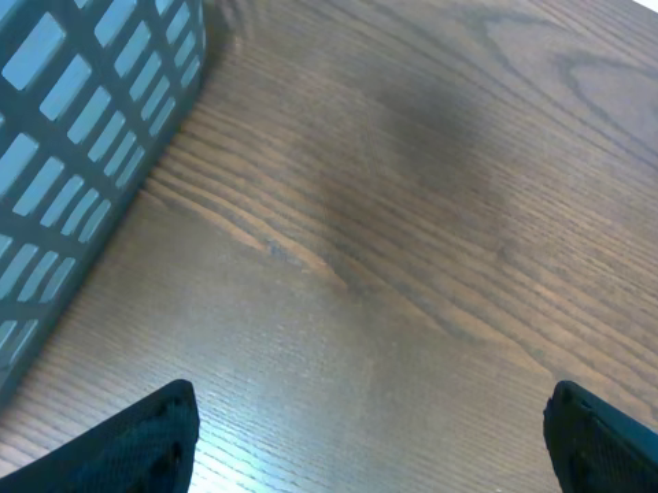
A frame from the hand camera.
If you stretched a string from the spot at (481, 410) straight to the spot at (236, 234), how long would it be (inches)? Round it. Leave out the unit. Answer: 8
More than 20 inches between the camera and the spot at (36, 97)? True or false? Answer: False.
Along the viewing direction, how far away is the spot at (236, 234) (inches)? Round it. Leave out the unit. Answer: 12
